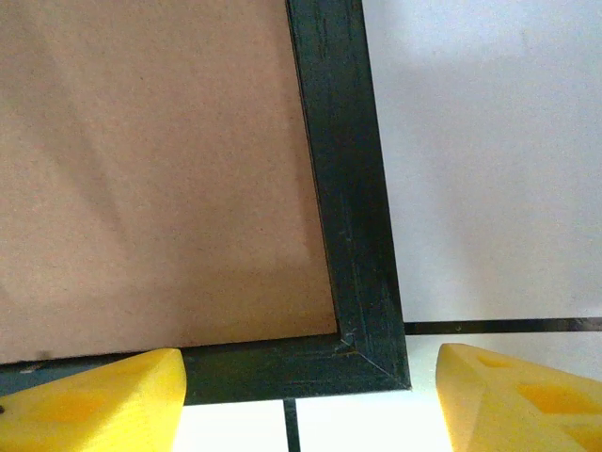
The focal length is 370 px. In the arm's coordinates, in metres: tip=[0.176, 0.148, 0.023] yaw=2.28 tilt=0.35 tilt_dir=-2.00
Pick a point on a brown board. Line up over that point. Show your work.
Brown board: at (160, 220)
Spot straight below the gripper: (312, 354)
Offset right in the image: about -0.044 m
Offset up in the image: about 0.036 m
Image right, in the arm's axes = (cos(yaw), sin(yaw)) = (cos(2.28), sin(2.28)) = (-0.651, 0.759)
Image up, in the arm's axes = (-sin(yaw), cos(yaw)) = (-0.759, -0.651)
Move = offset right * image right + offset up * image up = -0.044 * (-0.651, 0.759) + 0.036 * (-0.759, -0.651) = (0.001, -0.057) m
Goal = tip + move = (0.176, 0.148) + (0.001, -0.057) = (0.177, 0.091) m
Distance to move = sqrt(0.001^2 + (-0.057)^2) = 0.057 m
Already lined up (within 0.02 m)? 0.057 >= 0.02, so no
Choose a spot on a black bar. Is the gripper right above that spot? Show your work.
Black bar: at (571, 324)
Spot straight below the gripper: (312, 354)
Offset right in the image: about 0.068 m
Offset up in the image: about 0.007 m
Image right, in the arm's axes = (cos(yaw), sin(yaw)) = (cos(2.28), sin(2.28)) = (-0.651, 0.759)
Image up, in the arm's axes = (-sin(yaw), cos(yaw)) = (-0.759, -0.651)
Move = offset right * image right + offset up * image up = 0.068 * (-0.651, 0.759) + 0.007 * (-0.759, -0.651) = (-0.050, 0.047) m
Goal = tip + move = (0.176, 0.148) + (-0.050, 0.047) = (0.126, 0.195) m
Distance to move = sqrt((-0.050)^2 + 0.047^2) = 0.069 m
Lined up (within 0.02 m)? 0.069 >= 0.02, so no
